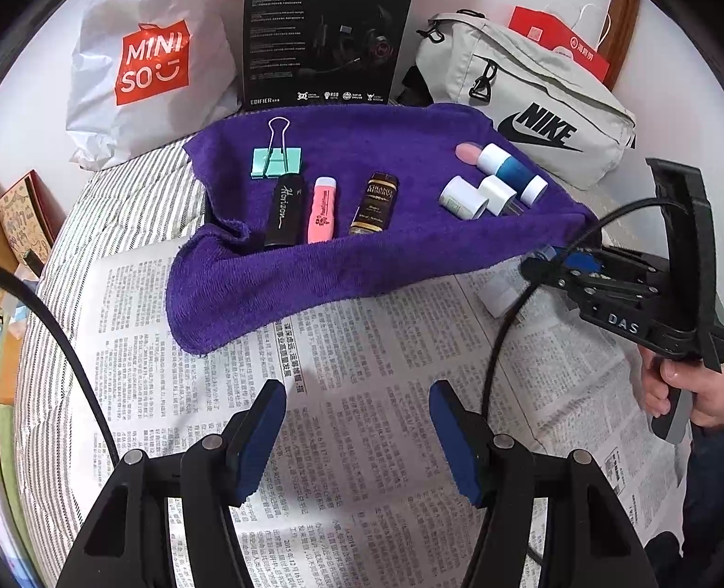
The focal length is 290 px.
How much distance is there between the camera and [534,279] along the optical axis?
188 mm

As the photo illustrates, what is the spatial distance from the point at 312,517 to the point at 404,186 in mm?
243

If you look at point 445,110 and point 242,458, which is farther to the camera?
point 445,110

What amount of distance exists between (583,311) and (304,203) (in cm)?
19.9

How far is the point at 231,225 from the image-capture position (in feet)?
0.517

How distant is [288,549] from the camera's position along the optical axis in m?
0.085

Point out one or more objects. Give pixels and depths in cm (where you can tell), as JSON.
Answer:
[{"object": "grey Nike bag", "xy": [540, 109], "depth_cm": 27.8}, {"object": "black tube", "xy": [285, 212], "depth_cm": 18.2}, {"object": "Miniso bag", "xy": [147, 72]}, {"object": "black headset box", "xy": [325, 48]}, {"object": "pink tube", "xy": [322, 209], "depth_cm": 18.6}, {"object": "brown tube", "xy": [376, 202], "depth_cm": 20.0}]

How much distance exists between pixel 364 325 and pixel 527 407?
4.35 inches

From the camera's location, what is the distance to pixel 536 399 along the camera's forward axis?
14.3cm

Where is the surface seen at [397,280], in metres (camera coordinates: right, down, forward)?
(0.021, -0.008, 0.172)

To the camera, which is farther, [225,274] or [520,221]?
[520,221]

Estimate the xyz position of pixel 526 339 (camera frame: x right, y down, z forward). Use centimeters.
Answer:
(11.1, 2.9, 16.9)

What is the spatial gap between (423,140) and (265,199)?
205mm

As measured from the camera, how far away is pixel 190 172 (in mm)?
228

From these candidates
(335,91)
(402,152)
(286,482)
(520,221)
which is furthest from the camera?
(335,91)

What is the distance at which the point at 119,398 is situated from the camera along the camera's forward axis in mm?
109

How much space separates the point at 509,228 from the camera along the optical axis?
0.590 feet

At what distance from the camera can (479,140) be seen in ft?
1.019
